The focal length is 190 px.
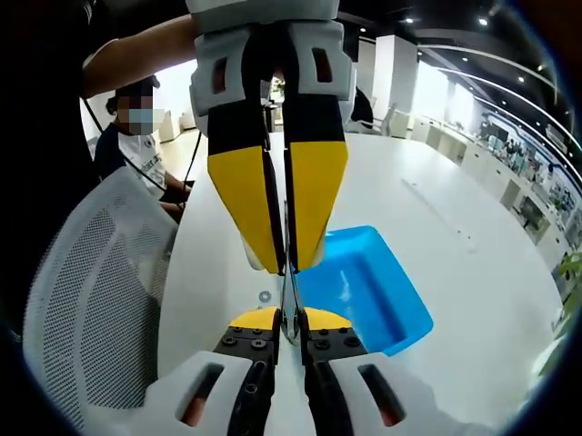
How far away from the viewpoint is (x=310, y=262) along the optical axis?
0.07 meters

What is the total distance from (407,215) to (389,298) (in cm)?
22.3

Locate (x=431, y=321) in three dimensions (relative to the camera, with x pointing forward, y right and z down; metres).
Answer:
(0.146, 0.148, 0.106)

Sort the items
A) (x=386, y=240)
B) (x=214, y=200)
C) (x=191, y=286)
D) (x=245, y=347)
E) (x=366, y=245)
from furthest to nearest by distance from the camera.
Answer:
1. (x=214, y=200)
2. (x=386, y=240)
3. (x=366, y=245)
4. (x=191, y=286)
5. (x=245, y=347)

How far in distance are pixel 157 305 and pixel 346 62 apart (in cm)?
34.5

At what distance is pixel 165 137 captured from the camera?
10.396ft

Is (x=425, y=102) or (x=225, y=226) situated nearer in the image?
(x=225, y=226)

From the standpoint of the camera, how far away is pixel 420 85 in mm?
2664

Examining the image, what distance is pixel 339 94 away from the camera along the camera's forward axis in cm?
6.3

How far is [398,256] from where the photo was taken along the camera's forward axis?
28.3 centimetres

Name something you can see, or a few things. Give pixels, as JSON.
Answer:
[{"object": "thin metal tweezers", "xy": [288, 292]}]

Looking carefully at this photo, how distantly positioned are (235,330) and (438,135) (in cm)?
339.2

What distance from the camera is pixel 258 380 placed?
0.04 metres

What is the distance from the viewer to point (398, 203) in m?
0.40

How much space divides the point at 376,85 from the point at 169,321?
4535 mm

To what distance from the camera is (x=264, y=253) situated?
6.7 cm

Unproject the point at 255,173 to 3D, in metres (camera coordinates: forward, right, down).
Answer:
(0.062, -0.013, -0.016)

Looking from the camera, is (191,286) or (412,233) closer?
(191,286)
